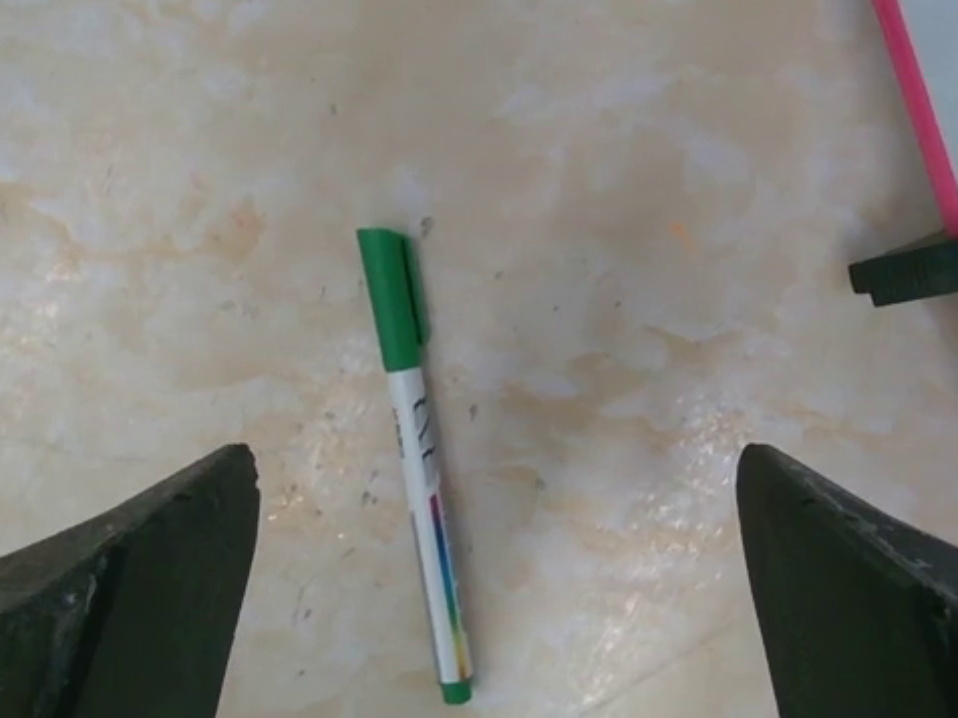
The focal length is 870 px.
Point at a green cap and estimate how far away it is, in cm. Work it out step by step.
Location: (387, 254)
Edge pixels: (383, 230), (411, 368)
Span in the image = √((411 − 383)² + (368 − 230)²) = 141 px
Actual span ≈ 4.0 cm
Distance from the camera = focal length × actual span / span in the image = 870 × 4.0 / 141 = 24.7 cm
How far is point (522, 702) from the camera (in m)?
0.263
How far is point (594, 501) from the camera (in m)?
0.259
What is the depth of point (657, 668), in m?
0.260
